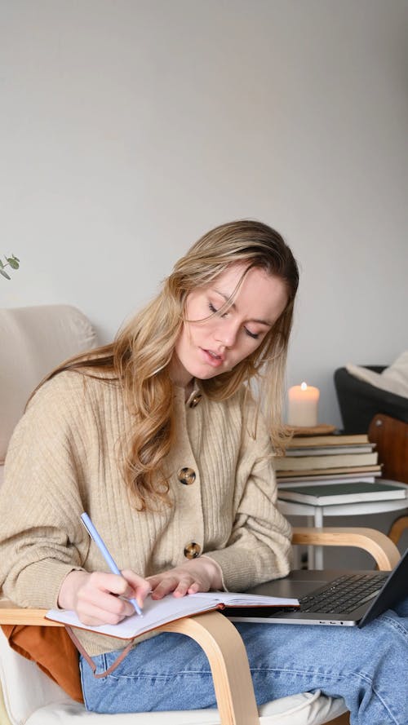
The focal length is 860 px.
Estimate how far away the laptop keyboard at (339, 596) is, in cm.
124.2
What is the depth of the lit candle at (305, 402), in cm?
219.1
